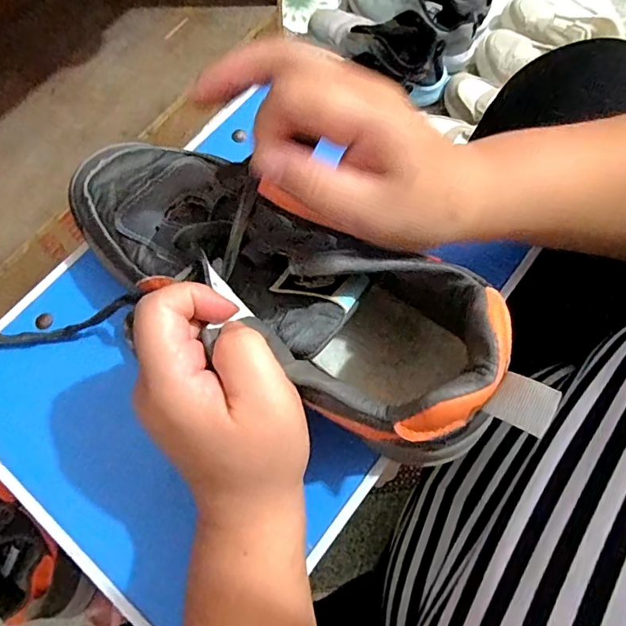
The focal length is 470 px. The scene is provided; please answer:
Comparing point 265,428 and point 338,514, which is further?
point 338,514

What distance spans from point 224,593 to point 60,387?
165 millimetres

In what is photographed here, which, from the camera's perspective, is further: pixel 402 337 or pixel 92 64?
pixel 92 64

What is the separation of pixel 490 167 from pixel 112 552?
0.276m

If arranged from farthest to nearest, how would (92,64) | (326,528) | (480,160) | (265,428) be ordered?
(92,64) > (326,528) > (480,160) > (265,428)

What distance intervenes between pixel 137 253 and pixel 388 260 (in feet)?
0.455

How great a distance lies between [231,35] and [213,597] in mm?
838

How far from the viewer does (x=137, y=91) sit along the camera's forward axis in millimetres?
744

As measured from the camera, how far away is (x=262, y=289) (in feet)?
0.826

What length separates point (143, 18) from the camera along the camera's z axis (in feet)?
2.593

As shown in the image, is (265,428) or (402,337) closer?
(265,428)

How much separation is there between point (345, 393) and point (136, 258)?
14.0 cm

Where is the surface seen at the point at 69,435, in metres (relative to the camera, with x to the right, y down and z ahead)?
(-0.145, 0.072, 0.277)

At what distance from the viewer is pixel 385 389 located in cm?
26.3

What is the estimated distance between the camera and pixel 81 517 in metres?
0.262

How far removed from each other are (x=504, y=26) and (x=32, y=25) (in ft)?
2.828

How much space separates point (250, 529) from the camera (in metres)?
0.198

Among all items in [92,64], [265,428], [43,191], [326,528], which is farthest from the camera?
[92,64]

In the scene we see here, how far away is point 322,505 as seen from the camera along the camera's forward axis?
0.270m

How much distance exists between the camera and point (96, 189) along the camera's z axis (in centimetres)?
26.8

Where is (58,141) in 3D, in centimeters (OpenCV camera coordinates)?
(-40.3, -27.3, 71.1)

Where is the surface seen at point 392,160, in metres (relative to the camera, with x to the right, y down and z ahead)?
(0.031, -0.061, 0.184)

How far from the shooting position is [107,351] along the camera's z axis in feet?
0.952
